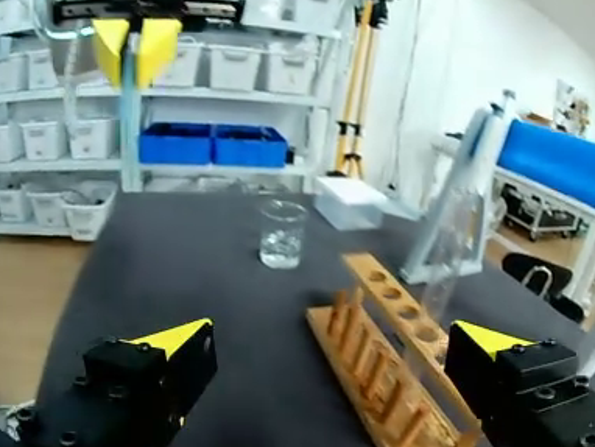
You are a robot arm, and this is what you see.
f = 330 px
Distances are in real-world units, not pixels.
pixel 508,262 to pixel 116,73 dist:
4.3 feet.
lens-to-pixel 108,87 distance:
4.8 feet.
measured distance pixel 340,130 to pixel 486,164:
4.9 feet.
